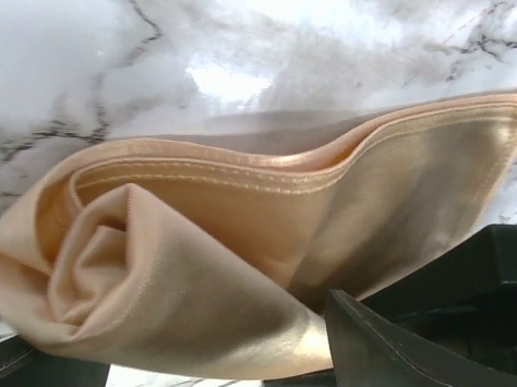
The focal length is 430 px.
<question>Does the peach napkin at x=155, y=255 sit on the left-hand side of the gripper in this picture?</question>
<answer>Yes.</answer>
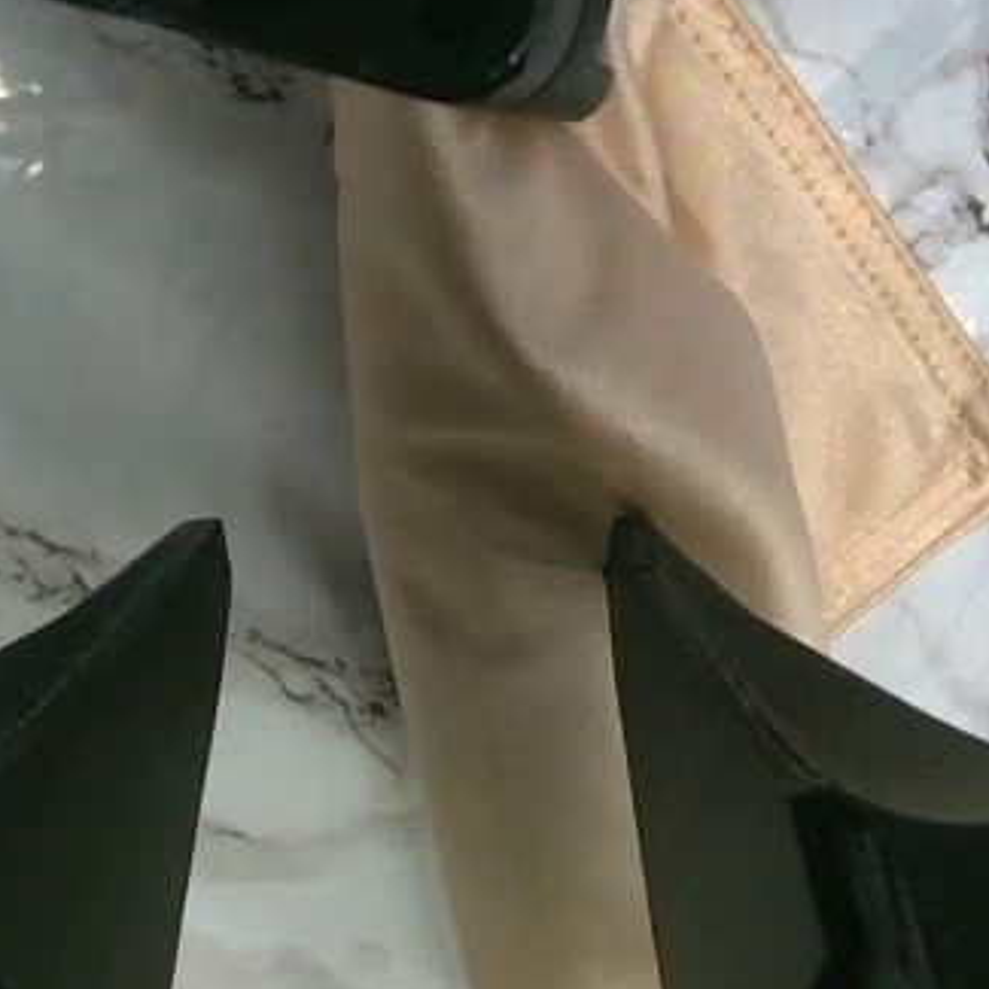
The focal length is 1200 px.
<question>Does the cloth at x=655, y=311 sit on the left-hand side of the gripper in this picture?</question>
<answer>No.</answer>
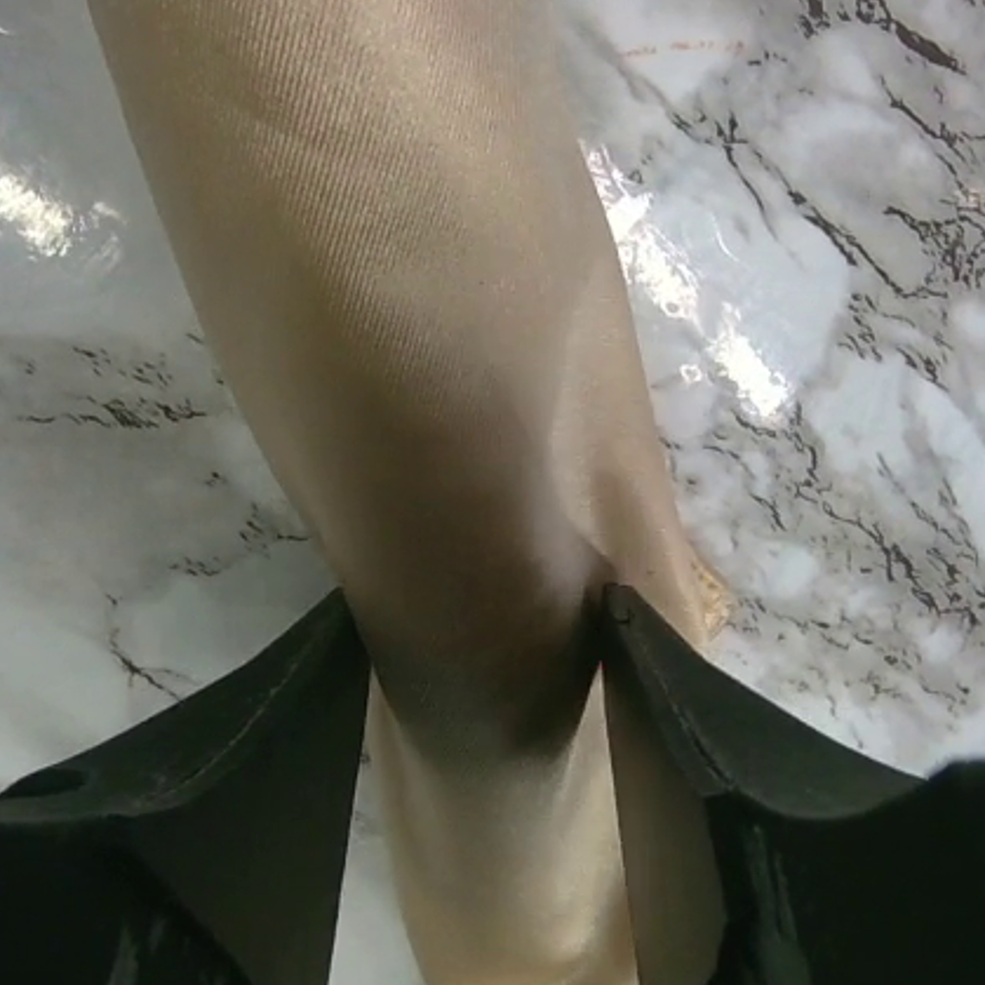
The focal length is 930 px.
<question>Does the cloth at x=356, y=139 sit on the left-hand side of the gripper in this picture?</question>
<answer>Yes.</answer>
